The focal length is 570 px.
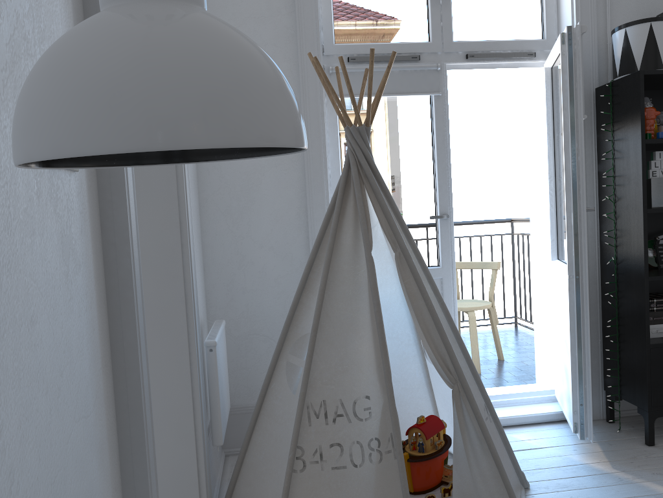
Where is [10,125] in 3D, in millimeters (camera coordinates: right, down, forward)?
(-393, -157, 702)

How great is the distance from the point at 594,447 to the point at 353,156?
1756 mm

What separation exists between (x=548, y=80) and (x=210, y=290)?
201 centimetres

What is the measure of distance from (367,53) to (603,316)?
70.0 inches

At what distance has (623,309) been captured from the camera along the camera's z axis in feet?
8.93

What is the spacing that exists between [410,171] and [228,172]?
0.92m

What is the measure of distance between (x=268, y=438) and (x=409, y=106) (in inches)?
69.7

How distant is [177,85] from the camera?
1.06 feet

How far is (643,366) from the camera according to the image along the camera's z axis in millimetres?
2605

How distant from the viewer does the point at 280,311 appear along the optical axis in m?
2.78

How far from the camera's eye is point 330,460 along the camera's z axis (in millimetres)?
1849

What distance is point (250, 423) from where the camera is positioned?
2.13 m

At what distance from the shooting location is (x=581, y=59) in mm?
2411

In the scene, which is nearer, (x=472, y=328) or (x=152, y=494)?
(x=152, y=494)

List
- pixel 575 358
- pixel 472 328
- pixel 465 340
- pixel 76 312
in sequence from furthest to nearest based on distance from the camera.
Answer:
pixel 465 340, pixel 472 328, pixel 575 358, pixel 76 312

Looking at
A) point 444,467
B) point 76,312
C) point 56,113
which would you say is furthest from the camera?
point 444,467

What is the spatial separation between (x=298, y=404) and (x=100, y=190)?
3.47 ft

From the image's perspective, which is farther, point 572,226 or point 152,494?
point 572,226

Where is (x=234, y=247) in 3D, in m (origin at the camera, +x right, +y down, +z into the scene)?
(-0.46, -0.03, 2.73)

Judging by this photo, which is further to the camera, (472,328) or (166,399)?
(472,328)

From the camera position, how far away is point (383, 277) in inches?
90.2

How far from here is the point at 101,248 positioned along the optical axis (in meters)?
1.06

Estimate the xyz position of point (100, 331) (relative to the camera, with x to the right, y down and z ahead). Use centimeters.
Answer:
(-41, 14, 102)
